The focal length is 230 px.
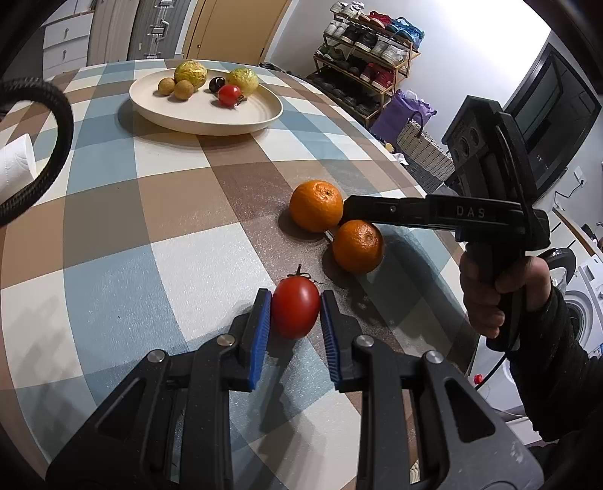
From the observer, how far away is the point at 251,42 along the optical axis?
5.931ft

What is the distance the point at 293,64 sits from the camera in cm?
204.8

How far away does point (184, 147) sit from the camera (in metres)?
0.21

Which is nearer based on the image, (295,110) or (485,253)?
(485,253)

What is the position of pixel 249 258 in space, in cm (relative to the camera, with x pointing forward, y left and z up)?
(17.0, 3.4, -1.6)

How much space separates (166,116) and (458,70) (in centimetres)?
198.6

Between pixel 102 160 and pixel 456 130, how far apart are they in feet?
1.08

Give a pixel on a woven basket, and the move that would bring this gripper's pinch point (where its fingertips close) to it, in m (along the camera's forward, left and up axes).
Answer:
(423,155), offset (0.919, -0.684, 0.474)

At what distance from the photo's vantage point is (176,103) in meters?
0.25

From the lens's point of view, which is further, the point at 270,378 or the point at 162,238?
the point at 162,238

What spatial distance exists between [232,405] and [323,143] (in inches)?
13.62

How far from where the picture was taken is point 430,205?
0.15m

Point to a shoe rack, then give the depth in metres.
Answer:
(367, 57), 1.323 metres

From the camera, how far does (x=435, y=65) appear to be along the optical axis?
1.18 m

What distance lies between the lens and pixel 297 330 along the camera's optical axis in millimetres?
120

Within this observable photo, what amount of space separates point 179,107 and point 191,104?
2.0 centimetres

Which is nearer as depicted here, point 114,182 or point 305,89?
point 114,182

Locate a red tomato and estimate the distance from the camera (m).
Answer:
[294, 312], 0.119 m

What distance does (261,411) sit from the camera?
0.11 meters

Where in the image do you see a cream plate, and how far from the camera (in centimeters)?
[205, 101], 27.9 centimeters

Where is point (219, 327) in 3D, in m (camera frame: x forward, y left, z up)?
(0.131, 0.047, -0.056)
